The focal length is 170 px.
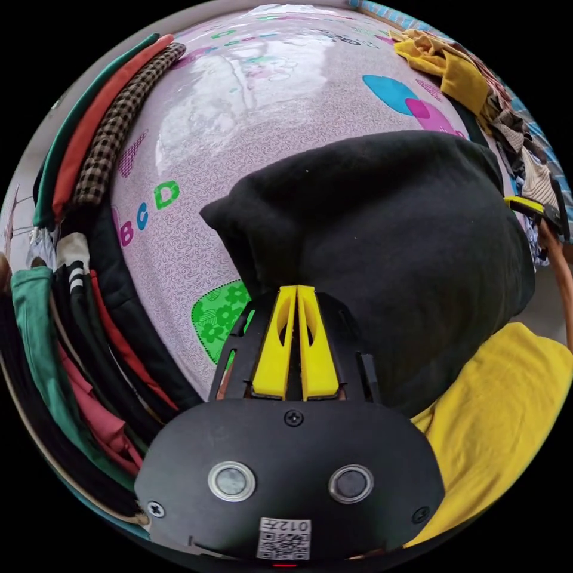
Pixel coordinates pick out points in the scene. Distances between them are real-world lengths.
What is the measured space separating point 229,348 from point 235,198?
120 mm

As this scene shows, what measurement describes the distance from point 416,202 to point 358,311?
121 millimetres

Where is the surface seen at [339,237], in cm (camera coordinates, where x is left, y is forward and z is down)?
(-4.6, 14.0, -4.8)

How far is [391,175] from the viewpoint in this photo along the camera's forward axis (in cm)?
11.8

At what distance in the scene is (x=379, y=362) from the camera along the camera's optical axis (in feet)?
0.48

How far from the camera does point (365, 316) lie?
0.449ft

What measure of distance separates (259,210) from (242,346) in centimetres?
10.8

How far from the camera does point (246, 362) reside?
0.07 meters

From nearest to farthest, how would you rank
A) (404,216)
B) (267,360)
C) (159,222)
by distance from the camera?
(267,360) < (404,216) < (159,222)

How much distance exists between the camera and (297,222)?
140 millimetres

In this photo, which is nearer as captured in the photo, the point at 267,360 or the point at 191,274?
the point at 267,360

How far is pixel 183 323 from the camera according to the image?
0.614 ft

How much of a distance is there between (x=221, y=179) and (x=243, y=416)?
22.5 centimetres

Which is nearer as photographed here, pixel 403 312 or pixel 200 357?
pixel 403 312

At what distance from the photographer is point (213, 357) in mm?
195

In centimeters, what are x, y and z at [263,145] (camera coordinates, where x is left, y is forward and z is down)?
(3.1, 15.7, -17.9)

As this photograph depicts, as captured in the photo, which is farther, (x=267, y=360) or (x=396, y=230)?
(x=396, y=230)

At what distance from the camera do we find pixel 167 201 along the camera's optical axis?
6.39 inches

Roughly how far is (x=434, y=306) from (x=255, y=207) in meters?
0.19

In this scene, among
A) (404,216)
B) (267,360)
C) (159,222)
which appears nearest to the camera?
(267,360)

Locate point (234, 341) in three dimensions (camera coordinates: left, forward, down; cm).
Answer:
(2.7, 8.0, 2.5)

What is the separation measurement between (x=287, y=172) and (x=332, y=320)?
0.13 meters

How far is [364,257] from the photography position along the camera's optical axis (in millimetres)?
134
